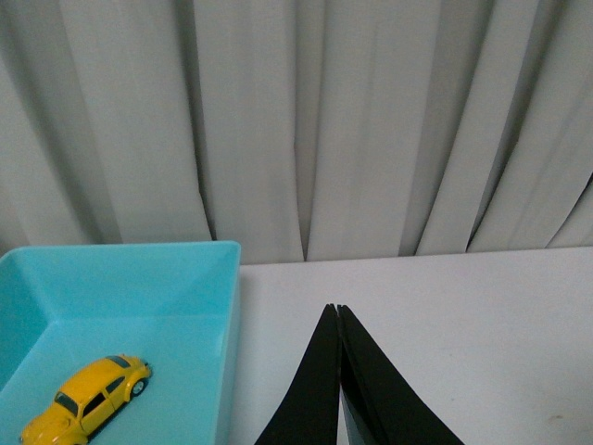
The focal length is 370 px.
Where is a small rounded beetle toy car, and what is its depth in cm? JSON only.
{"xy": [88, 399], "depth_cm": 30.3}
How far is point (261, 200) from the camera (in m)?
0.463
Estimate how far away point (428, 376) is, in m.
0.381
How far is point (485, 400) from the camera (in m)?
0.360
